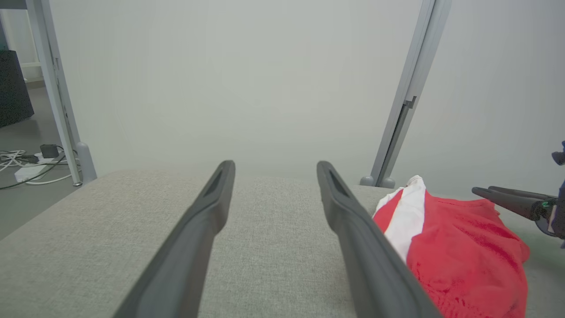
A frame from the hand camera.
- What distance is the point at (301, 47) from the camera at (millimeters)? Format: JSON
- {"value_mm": 566}
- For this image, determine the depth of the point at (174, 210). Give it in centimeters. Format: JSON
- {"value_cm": 29.2}
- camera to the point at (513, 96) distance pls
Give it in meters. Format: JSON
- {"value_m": 0.575}
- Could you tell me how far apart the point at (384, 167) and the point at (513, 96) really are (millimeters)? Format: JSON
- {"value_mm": 392}
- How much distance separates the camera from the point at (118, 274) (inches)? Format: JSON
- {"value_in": 7.9}
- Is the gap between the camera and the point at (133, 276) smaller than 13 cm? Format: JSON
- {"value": false}
